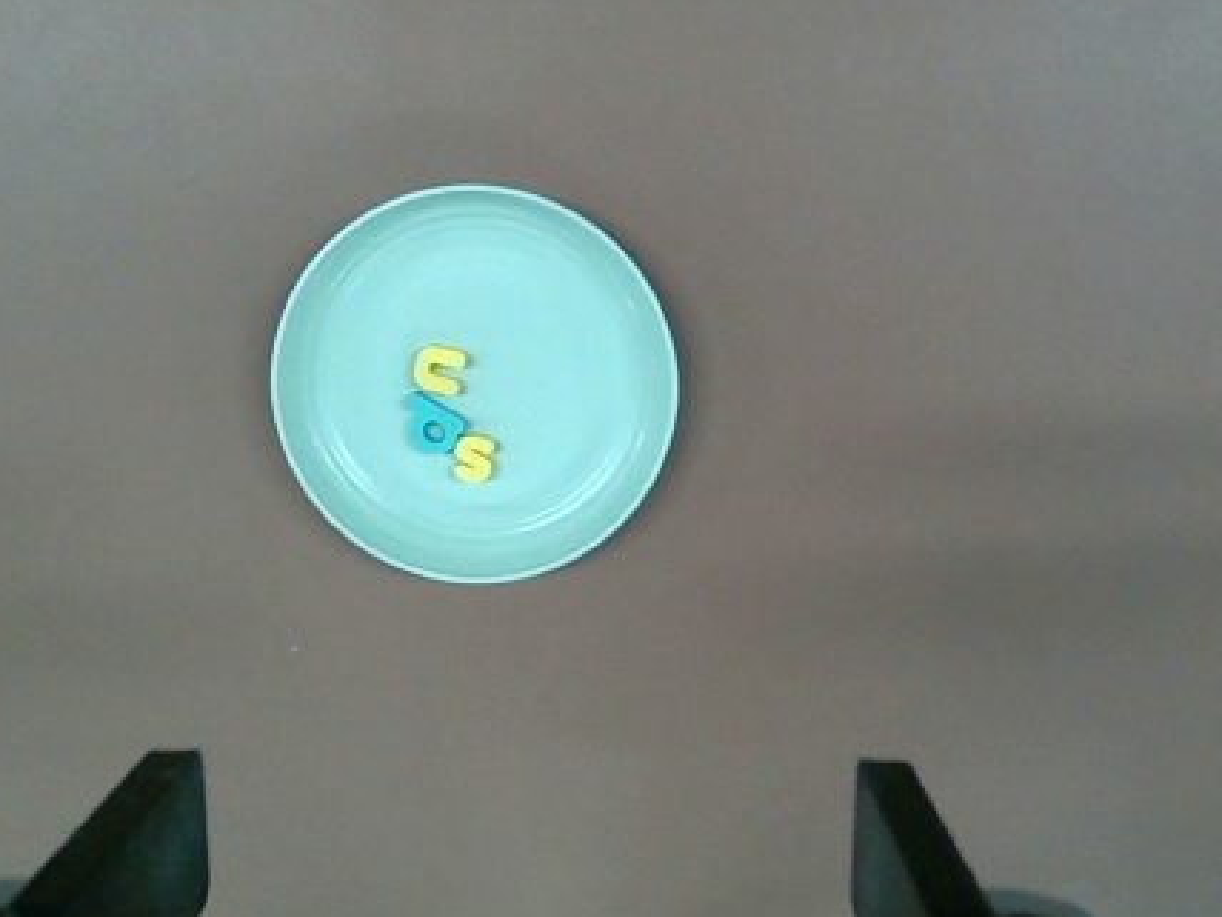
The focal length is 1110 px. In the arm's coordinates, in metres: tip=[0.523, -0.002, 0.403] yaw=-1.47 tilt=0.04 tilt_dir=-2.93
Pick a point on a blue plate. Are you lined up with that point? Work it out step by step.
Blue plate: at (495, 275)
Going straight down, the gripper lands at: (579, 375)
Gap right in the image ≈ -0.041 m
Gap up in the image ≈ 0.050 m
Image right, in the arm's axes = (cos(yaw), sin(yaw)) = (cos(-1.47), sin(-1.47)) = (0.101, -0.995)
Image up, in the arm's axes = (-sin(yaw), cos(yaw)) = (0.995, 0.101)
Move = gap right × image right + gap up × image up = -0.041 × (0.101, -0.995) + 0.050 × (0.995, 0.101) = (0.046, 0.046) m
Goal = tip + move = (0.523, -0.002) + (0.046, 0.046) = (0.569, 0.044) m
Length of the move = √(0.046² + 0.046²) = 0.065 m
Lined up (within 0.02 m)? 0.065 ≥ 0.02, so no
